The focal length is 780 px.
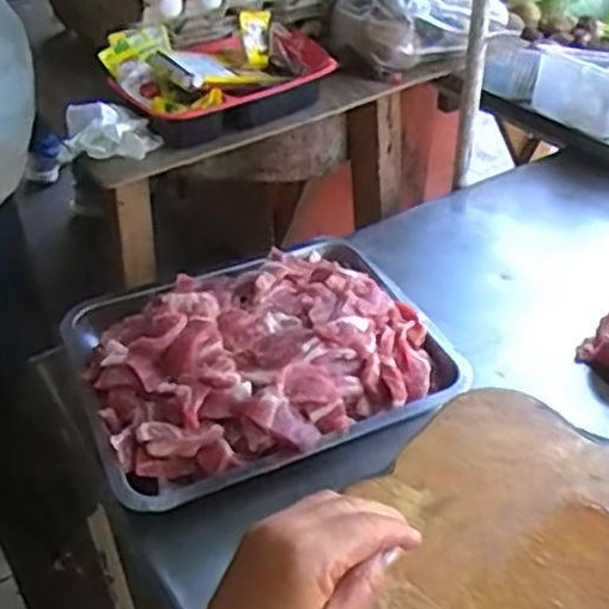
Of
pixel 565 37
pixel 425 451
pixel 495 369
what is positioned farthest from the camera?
pixel 565 37

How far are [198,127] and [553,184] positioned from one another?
1.569ft

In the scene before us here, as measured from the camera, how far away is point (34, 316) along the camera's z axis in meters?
1.27

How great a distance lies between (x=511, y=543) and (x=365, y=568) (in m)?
0.12

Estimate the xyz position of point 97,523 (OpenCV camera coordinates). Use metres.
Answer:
(-0.224, 0.237, 0.860)

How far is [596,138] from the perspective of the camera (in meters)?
0.95

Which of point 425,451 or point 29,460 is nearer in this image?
point 425,451

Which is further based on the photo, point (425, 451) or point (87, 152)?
point (87, 152)

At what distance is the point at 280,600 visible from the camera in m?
0.37

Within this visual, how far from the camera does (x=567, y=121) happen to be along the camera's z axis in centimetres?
99.3

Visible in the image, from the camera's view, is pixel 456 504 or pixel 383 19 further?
pixel 383 19

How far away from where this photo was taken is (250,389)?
614 millimetres

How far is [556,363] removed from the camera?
2.384 feet

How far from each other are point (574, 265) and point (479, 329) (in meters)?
0.17

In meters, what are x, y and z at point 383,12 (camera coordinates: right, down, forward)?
(0.087, -0.322, 0.846)

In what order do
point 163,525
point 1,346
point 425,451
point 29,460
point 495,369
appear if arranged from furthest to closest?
1. point 29,460
2. point 1,346
3. point 495,369
4. point 163,525
5. point 425,451

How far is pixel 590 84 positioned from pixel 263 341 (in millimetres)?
581

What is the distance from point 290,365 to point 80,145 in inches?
11.58

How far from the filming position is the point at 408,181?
5.739ft

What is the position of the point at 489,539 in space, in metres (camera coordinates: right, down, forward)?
(0.113, 0.143, 0.474)

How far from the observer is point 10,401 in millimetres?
1326

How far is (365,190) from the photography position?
0.97 meters

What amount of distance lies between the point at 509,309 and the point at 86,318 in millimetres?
412
